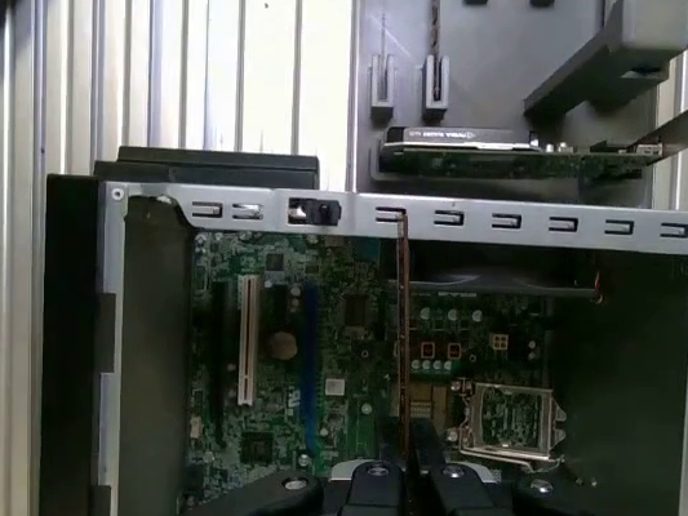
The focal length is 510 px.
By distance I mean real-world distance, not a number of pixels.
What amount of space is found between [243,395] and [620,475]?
0.750 feet

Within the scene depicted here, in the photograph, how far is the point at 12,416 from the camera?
369 millimetres

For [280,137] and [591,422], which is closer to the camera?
[591,422]

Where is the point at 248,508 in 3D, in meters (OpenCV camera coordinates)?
(-0.018, 0.047, 0.095)

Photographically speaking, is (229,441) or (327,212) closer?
(327,212)

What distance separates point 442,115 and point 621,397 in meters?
0.210

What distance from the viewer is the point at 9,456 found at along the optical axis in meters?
0.369

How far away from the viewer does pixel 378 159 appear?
315mm

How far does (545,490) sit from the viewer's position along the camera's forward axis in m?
0.101

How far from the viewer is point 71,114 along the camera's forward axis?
36.8cm

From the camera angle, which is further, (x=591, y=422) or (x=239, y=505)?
(x=591, y=422)

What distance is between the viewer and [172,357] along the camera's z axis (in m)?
0.323

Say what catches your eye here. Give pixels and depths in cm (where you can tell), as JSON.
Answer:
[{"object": "ram", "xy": [403, 337]}, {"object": "green motherboard", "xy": [344, 387], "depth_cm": 35.2}]

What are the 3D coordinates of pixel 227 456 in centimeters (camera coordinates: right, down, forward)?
(-8.1, 13.8, 35.4)

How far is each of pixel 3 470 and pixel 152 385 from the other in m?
0.176

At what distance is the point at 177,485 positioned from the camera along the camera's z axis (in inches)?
13.16

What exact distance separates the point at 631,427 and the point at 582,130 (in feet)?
0.679

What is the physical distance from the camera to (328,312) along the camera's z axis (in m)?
0.352
